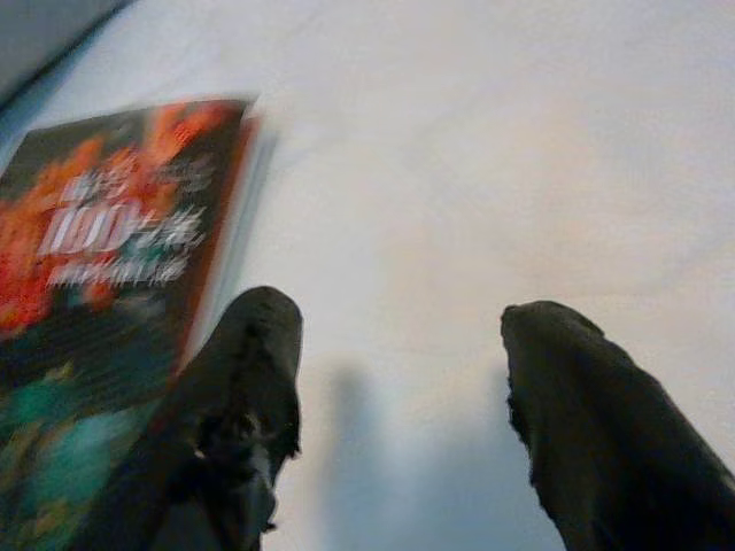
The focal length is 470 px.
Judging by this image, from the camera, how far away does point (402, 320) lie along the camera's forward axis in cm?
18.5

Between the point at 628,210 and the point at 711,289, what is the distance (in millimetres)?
42

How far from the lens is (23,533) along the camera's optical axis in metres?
0.15

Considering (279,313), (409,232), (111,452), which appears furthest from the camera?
(409,232)

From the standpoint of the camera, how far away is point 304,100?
0.26 meters

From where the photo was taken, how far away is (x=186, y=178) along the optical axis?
217 millimetres

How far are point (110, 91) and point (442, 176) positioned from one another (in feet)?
0.73

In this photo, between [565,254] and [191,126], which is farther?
[191,126]

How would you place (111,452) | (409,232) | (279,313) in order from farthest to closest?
(409,232) → (111,452) → (279,313)

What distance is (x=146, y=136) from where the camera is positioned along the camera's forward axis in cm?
23.7

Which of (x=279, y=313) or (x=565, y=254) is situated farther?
(x=565, y=254)

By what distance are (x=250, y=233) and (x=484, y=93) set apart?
13.8 centimetres

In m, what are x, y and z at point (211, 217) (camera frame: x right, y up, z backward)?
(-0.068, 0.022, -0.205)

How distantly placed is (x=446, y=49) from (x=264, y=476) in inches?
9.91

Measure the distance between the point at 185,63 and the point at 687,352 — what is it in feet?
1.02

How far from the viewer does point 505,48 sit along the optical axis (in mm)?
252

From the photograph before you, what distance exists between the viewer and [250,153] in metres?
0.23

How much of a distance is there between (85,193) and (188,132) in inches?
2.31

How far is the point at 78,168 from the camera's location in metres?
0.24

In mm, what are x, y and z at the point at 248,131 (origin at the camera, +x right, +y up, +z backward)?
(-57, 66, -225)

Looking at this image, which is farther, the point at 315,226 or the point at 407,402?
the point at 315,226

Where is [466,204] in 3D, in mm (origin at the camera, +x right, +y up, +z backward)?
(45, 28, -206)

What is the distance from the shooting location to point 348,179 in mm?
226
